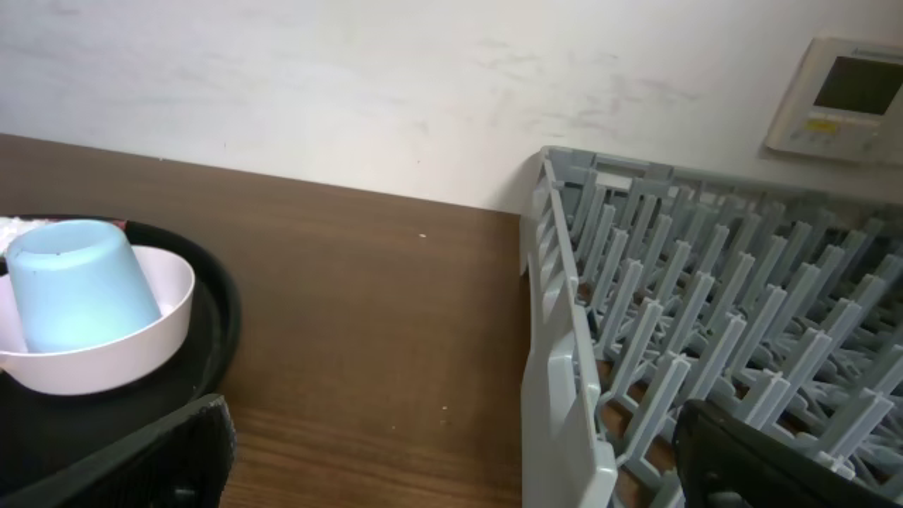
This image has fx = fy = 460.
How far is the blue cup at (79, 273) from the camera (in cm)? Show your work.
Real span ≈ 7.6 cm
Opposite edges: (67, 221), (97, 345)
Span in pixels = √((97 - 67)² + (345 - 221)²) = 128 px
Distance = focal length × real span / span in pixels = 460 × 7.6 / 128 = 27.3 cm
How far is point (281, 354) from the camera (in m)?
0.34
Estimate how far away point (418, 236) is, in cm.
53.1
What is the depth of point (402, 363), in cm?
35.1
